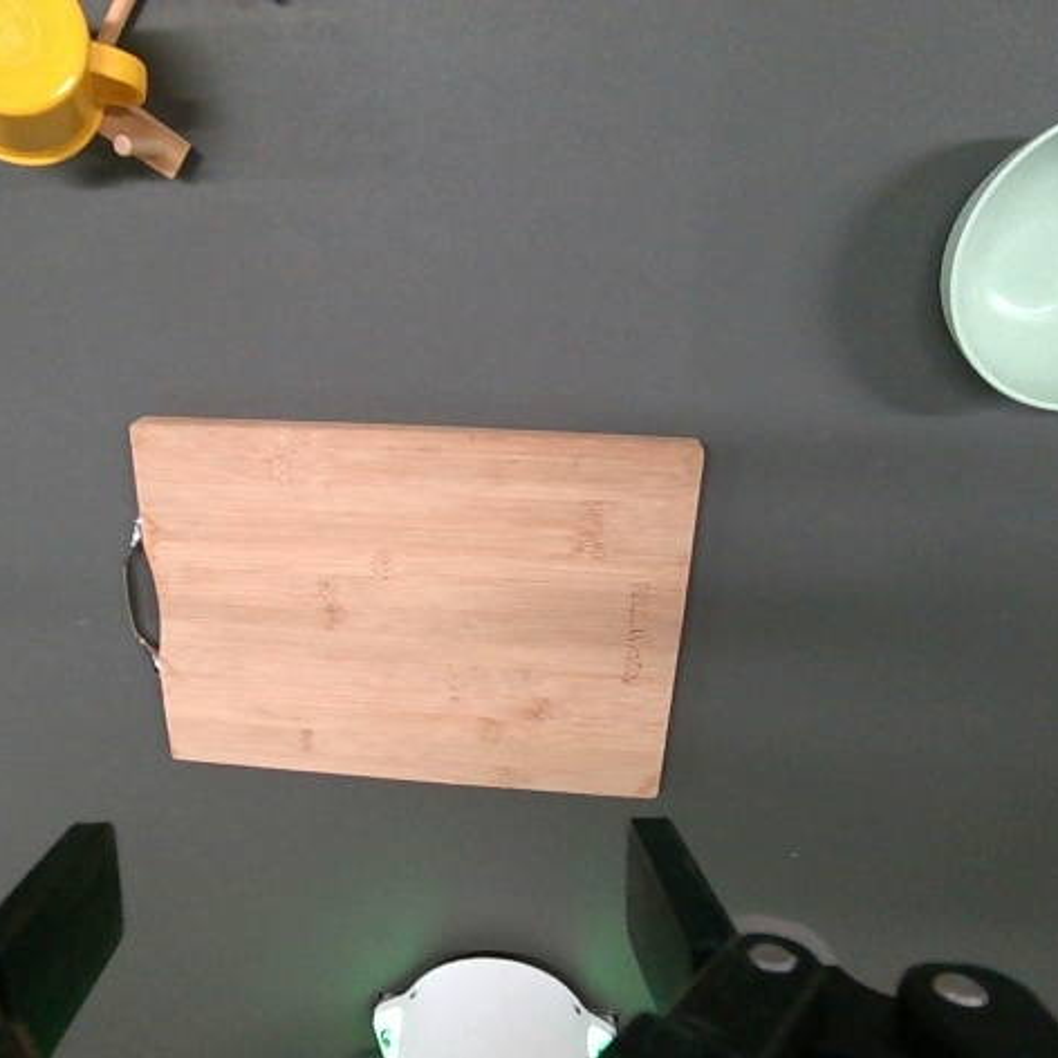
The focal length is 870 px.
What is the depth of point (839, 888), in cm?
58.6
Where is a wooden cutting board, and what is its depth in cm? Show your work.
Location: (411, 604)
Edges: (157, 588), (681, 619)
Size in pixels = sqrt((681 - 157)^2 + (619 - 588)^2) = 525 px
True size: about 32.4 cm
Distance = focal length * true size / size in pixels = 870 * 32.4 / 525 = 53.7 cm
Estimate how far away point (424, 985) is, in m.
0.65
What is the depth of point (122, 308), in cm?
49.8
